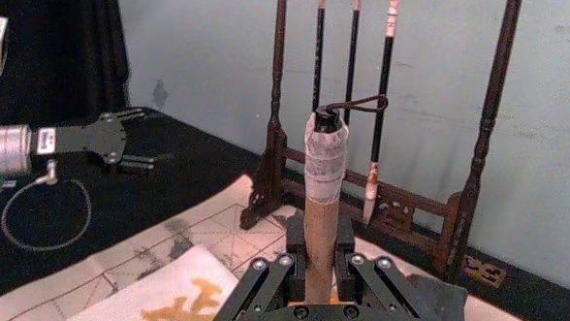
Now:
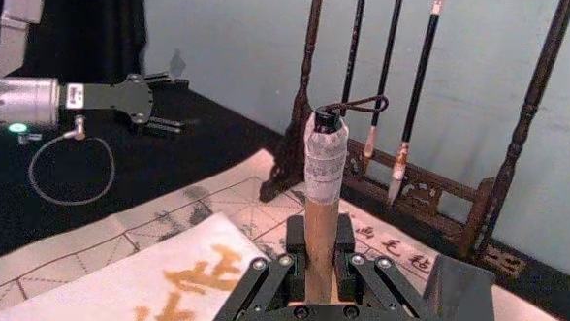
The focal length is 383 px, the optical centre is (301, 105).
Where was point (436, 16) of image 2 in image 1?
[391, 39]
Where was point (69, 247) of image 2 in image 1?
[46, 294]
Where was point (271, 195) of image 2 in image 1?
[252, 222]
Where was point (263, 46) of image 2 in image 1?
[239, 72]
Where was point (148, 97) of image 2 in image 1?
[121, 135]
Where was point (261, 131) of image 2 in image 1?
[241, 157]
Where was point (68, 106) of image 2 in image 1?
[39, 151]
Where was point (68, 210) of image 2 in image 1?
[44, 256]
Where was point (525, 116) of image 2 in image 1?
[484, 130]
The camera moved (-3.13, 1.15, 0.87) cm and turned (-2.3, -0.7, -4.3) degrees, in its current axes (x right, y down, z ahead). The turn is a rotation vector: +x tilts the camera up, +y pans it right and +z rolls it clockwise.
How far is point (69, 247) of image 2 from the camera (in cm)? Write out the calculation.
In image 1: (46, 294)
Lens distortion: small
With the camera's turn undone = (46, 294) rotated by (2.3, 0.7, 4.3) degrees = (45, 255)
Parallax in x = 45 − 69 = -24 px
Pixels from centre = 45 − 301 = -256 px
Depth = (focal length × move right − pixels from centre × move ahead) / parallax = (383 × (-3.13) − (-256) × 0.87) / (-24) = (-1198.79 − (-222.72)) / (-24) = -976.07 / (-24) = 40.7 cm
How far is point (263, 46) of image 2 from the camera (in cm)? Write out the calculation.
In image 1: (239, 72)
Lens distortion: small
With the camera's turn undone = (239, 72) rotated by (2.3, 0.7, 4.3) degrees = (247, 52)
Parallax in x = 247 − 263 = -16 px
Pixels from centre = 247 − 301 = -54 px
Depth = (focal length × move right − pixels from centre × move ahead) / parallax = (383 × (-3.13) − (-54) × 0.87) / (-16) = (-1198.79 − (-46.98)) / (-16) = -1151.81 / (-16) = 72.0 cm
